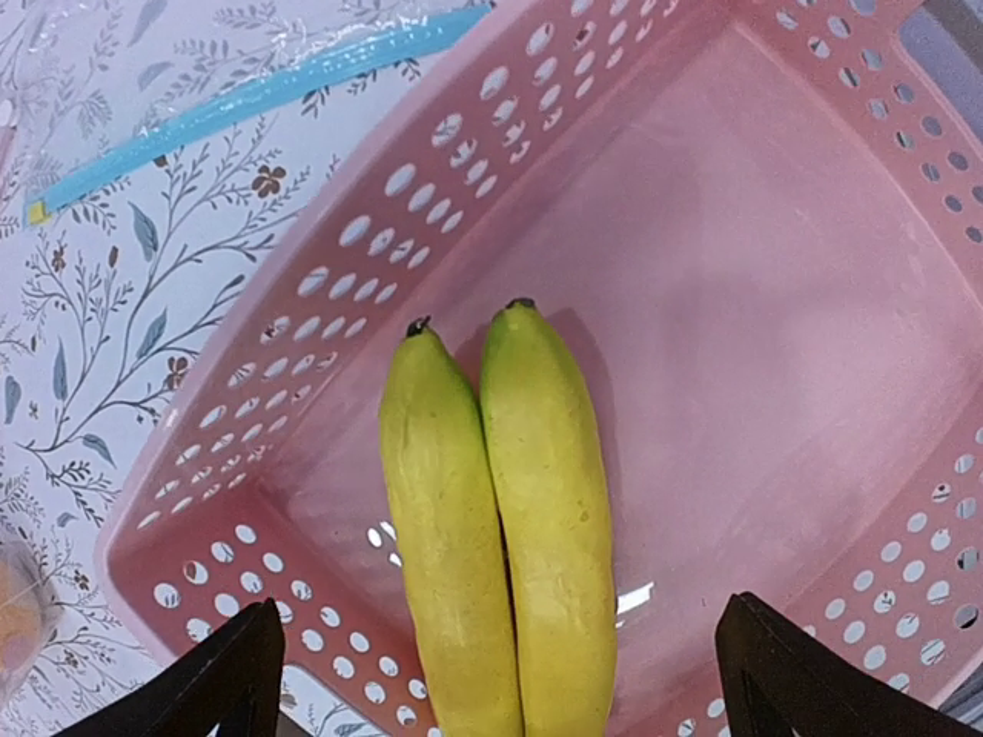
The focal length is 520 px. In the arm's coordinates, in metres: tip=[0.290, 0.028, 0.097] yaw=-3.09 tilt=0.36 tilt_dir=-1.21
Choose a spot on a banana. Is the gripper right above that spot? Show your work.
Banana: at (435, 461)
Where the gripper would land: (519, 533)
Offset right in the image ≈ -0.022 m
Offset up in the image ≈ 0.023 m
Image right, in the arm's axes = (cos(yaw), sin(yaw)) = (cos(-3.09), sin(-3.09)) = (-0.999, -0.052)
Image up, in the arm's axes = (-sin(yaw), cos(yaw)) = (0.052, -0.999)
Move = offset right × image right + offset up × image up = -0.022 × (-0.999, -0.052) + 0.023 × (0.052, -0.999) = (0.023, -0.022) m
Goal = tip + move = (0.290, 0.028) + (0.023, -0.022) = (0.313, 0.006) m
Length of the move = √(0.023² + (-0.022)²) = 0.032 m
Lined up (within 0.02 m)? 0.032 ≥ 0.02, so no
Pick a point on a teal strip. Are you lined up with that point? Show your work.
Teal strip: at (435, 34)
Where the gripper would land: (519, 533)
Offset right in the image ≈ -0.030 m
Offset up in the image ≈ 0.171 m
Image right, in the arm's axes = (cos(yaw), sin(yaw)) = (cos(-3.09), sin(-3.09)) = (-0.999, -0.052)
Image up, in the arm's axes = (-sin(yaw), cos(yaw)) = (0.052, -0.999)
Move = offset right × image right + offset up × image up = -0.030 × (-0.999, -0.052) + 0.171 × (0.052, -0.999) = (0.039, -0.169) m
Goal = tip + move = (0.290, 0.028) + (0.039, -0.169) = (0.329, -0.141) m
Length of the move = √(0.039² + (-0.169)²) = 0.173 m
Lined up (within 0.02 m)? 0.173 ≥ 0.02, so no
